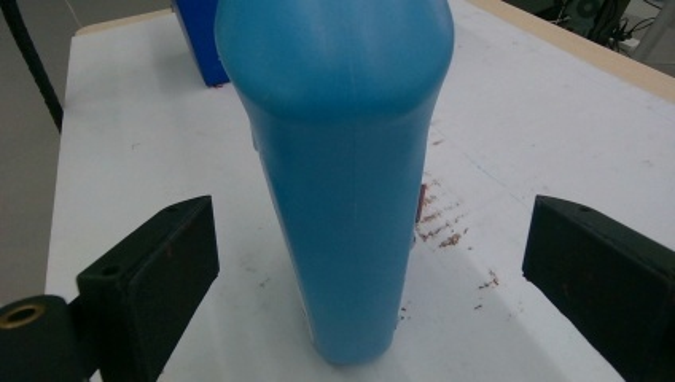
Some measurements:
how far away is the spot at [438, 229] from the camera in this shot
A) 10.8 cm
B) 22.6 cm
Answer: B) 22.6 cm
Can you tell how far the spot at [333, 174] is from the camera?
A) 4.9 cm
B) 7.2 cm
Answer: B) 7.2 cm
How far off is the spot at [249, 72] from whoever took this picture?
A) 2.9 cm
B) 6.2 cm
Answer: B) 6.2 cm
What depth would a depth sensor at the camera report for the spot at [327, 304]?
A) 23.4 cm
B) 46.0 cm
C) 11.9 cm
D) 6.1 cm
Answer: C) 11.9 cm
